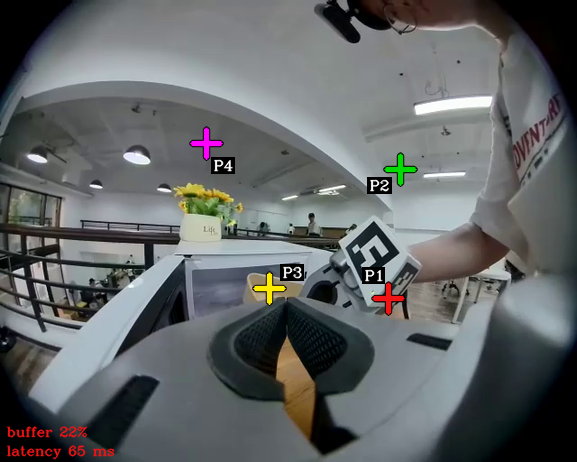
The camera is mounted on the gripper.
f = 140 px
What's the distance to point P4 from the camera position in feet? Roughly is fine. 9
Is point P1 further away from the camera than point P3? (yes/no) no
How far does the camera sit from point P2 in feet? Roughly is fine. 11
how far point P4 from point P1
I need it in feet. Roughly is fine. 13
